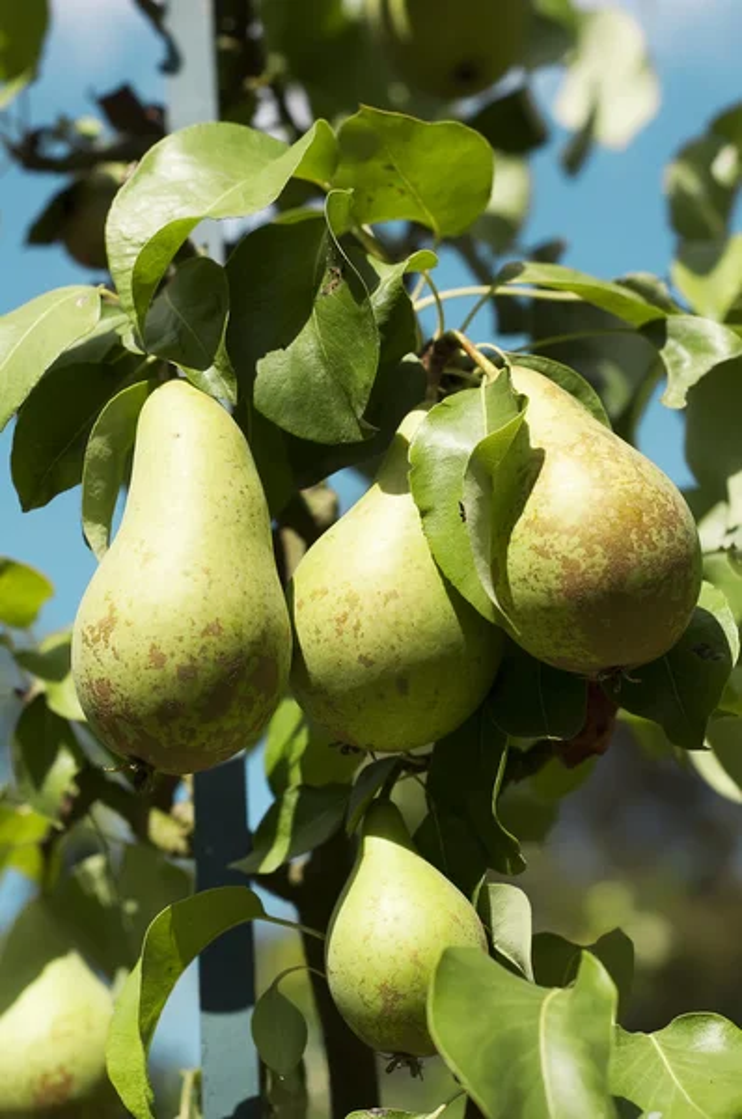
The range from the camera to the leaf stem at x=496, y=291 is 72.5 cm.
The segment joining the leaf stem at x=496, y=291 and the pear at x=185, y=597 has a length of 20.5 cm.
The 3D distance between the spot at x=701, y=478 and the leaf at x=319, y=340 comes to 17.9 cm.
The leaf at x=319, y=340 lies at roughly 63.6 cm from the camera.
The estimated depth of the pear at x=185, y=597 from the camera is 57.1 cm.
